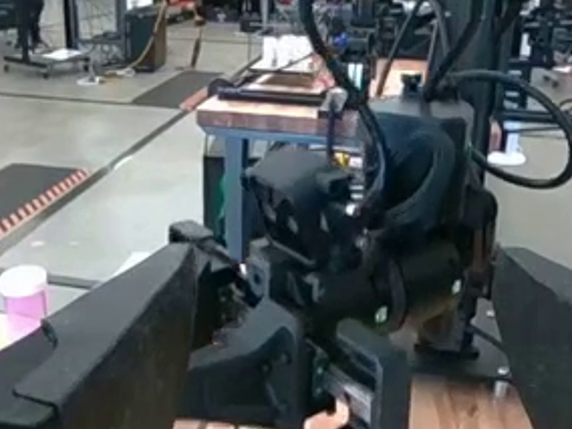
**Of the surface at (361, 327) and the surface at (11, 208), which sits deeper in the scene?
1: the surface at (361, 327) 2: the surface at (11, 208)**
2

**Compared to the surface at (359, 184), how much farther from the lens is the surface at (566, 208)?
1: 0.68 metres 2: 1.41 metres 3: 2.94 metres**
3

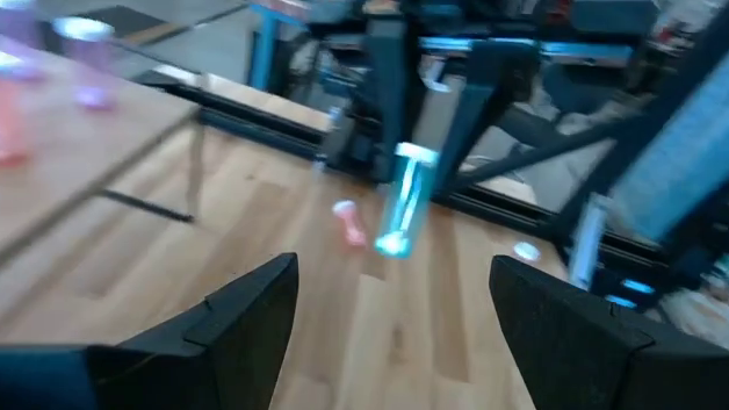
**Of the surface at (525, 277) and the surface at (101, 333), which sits deeper in the scene?
1: the surface at (525, 277) 2: the surface at (101, 333)**
2

**Compared to the surface at (190, 283), how much farther from the lens is the surface at (388, 288)?
1: 0.07 metres 2: 0.16 metres**
1

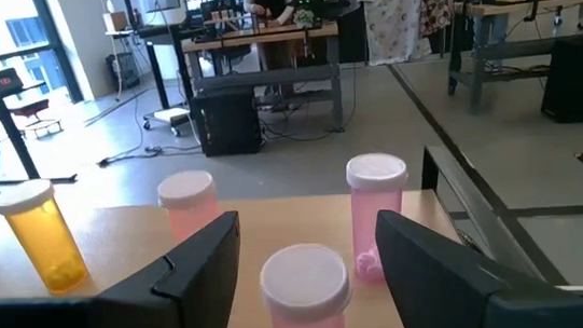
**Of the surface at (508, 177) and the surface at (66, 98), which sits deeper in the scene?
1: the surface at (66, 98) 2: the surface at (508, 177)**
1

**Compared to the surface at (197, 242), how much farther from the lens is the surface at (297, 243)?
1: 0.13 metres 2: 0.08 metres**
1

